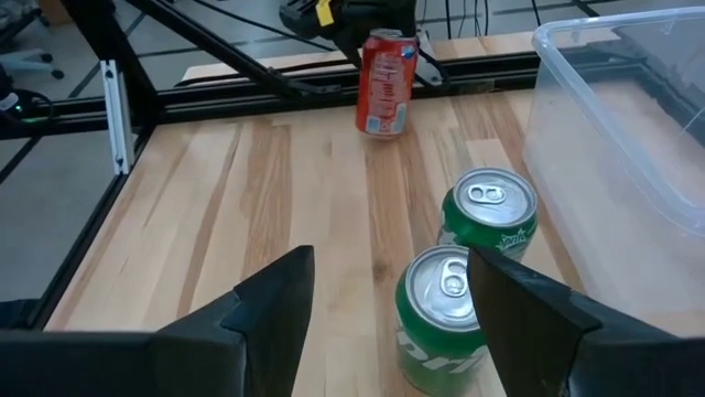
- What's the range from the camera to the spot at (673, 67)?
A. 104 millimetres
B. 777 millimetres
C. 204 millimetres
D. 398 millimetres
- D.
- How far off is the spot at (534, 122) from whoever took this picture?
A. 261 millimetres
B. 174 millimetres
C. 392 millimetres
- C.
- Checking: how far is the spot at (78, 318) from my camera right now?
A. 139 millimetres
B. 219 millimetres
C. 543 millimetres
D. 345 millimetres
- D.
